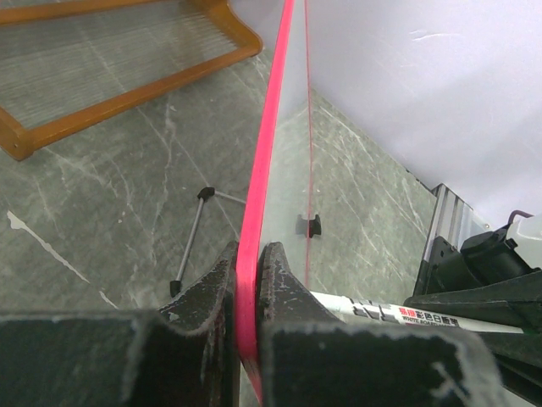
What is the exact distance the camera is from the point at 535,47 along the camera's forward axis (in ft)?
2.020

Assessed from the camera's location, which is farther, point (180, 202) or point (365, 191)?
point (365, 191)

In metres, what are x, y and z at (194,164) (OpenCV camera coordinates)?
(-0.101, -0.052, 0.485)

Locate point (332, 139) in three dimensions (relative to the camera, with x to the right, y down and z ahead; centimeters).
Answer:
(11.6, -12.1, 69.3)

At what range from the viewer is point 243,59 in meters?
0.692

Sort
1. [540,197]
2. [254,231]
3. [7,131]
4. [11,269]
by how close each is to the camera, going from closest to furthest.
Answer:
[254,231] < [11,269] < [7,131] < [540,197]

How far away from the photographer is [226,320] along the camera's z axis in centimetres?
7.2

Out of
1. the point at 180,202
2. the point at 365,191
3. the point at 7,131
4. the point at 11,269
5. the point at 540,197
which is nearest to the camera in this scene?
the point at 11,269

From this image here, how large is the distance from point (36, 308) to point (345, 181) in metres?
0.482

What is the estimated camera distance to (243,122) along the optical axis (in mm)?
586

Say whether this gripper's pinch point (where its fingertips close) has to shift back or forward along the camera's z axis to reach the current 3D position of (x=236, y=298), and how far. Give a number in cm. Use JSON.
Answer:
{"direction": "back", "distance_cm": 5.3}

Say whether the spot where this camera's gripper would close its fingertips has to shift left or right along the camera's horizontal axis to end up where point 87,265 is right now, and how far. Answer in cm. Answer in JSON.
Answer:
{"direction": "left", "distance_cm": 16.8}

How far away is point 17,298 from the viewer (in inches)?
11.90

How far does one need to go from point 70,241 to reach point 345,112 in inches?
25.57

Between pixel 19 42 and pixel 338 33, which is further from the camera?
pixel 338 33

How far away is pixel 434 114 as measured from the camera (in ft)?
2.452

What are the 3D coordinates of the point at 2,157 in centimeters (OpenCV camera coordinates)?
(-26.8, -4.6, 36.1)

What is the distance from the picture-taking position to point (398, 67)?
73.1cm

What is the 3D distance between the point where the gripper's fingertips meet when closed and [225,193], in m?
0.340

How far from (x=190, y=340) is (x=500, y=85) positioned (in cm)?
79.5

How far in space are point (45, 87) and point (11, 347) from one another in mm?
493

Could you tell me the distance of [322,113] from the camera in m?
0.730

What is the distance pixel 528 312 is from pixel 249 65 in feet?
2.075

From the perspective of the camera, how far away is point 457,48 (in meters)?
0.667

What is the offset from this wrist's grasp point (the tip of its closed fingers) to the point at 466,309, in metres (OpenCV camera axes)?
(0.105, 0.035, 0.035)

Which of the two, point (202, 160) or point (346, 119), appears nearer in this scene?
point (202, 160)

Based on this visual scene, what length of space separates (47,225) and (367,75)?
2.162ft
